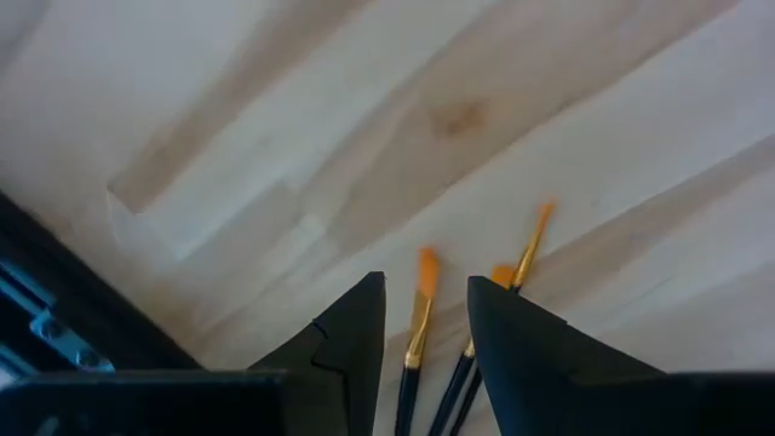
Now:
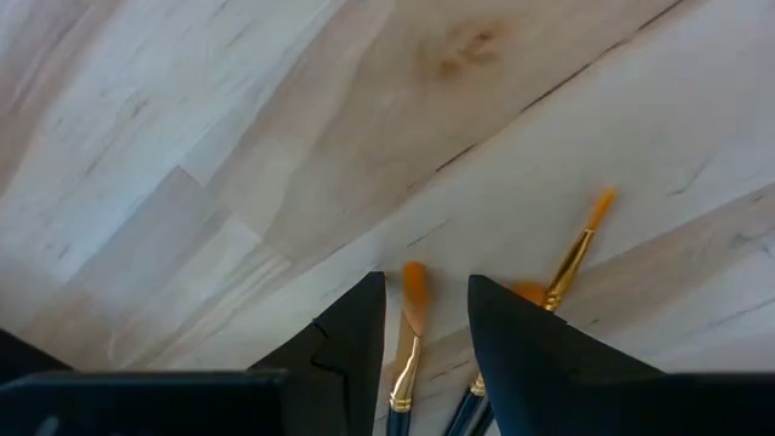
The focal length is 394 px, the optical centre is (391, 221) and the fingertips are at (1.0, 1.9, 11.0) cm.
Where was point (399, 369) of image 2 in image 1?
[413, 334]
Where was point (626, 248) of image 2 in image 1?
[563, 244]
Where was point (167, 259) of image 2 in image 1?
[258, 244]
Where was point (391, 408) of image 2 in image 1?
[405, 368]
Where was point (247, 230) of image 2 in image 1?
[318, 224]
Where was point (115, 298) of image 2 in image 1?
[213, 272]
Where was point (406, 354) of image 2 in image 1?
[421, 317]
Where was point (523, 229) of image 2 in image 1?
[497, 227]
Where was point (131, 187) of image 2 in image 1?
[245, 190]
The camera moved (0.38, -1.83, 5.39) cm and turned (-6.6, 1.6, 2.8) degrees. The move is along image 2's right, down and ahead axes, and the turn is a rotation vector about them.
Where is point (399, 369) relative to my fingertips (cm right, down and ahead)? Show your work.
Same point in image 1: (413, 334)
Lens distortion: small
Corrected for the turn = (413, 334) rotated by (6.6, -1.6, -2.8) degrees = (406, 285)
Shift in y = 285 - 369 = -84 px
Pixels from centre = 285 - 221 = 64 px
Depth = (focal length × move down - pixels from centre × move ahead) / shift = (394 × (-1.83) - 64 × 5.39) / (-84) = (-721.02 - 344.96) / (-84) = -1065.98 / (-84) = 12.7 cm
Right of the camera = (x - centre x) × depth / focal length = (399 - 391) × 12.7 / 394 = 0.3 cm
Down from the camera = (y - centre y) × depth / focal length = (369 - 221) × 12.7 / 394 = 4.8 cm
From the fingertips = (right, down, depth) - fingertips = (0.3, 4.8, 12.7) - (1.0, 1.9, 11.0) = (-0.7, 2.9, 1.7) cm
Between the fingers? no
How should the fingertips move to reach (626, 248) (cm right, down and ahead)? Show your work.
Same point in image 1: (563, 244)
Lens distortion: small
Corrected for the turn = (563, 244) rotated by (6.6, -1.6, -2.8) degrees = (550, 190)
Shift in x = 550 - 626 = -76 px
Pixels from centre = 550 - 391 = 159 px
Depth = (focal length × move right - pixels from centre × move ahead) / shift = (394 × 0.38 - 159 × 5.39) / (-76) = (149.72 - 857.01) / (-76) = -707.29 / (-76) = 9.3 cm
Right of the camera = (x - centre x) × depth / focal length = (626 - 391) × 9.3 / 394 = 5.5 cm
Down from the camera = (y - centre y) × depth / focal length = (248 - 221) × 9.3 / 394 = 0.6 cm
From the fingertips = (right, down, depth) - fingertips = (5.5, 0.6, 9.3) - (1.0, 1.9, 11.0) = (4.5, -1.3, -1.7) cm
Between the fingers? maybe
